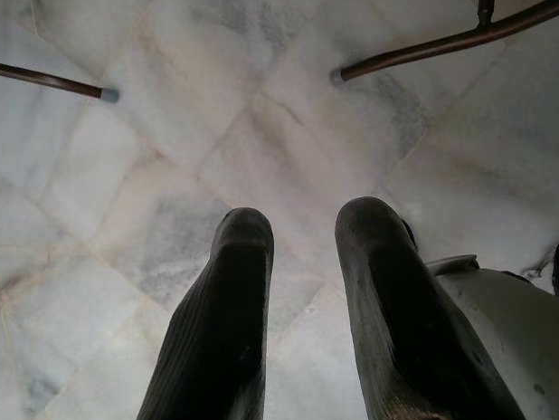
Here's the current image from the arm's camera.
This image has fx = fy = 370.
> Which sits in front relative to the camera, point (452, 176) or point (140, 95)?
point (452, 176)
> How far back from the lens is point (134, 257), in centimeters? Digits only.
75.5
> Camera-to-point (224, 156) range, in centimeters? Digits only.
70.9
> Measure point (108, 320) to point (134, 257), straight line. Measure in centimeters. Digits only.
15.1
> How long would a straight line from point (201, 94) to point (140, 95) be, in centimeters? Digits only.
12.9
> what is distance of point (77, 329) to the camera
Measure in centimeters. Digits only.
79.3
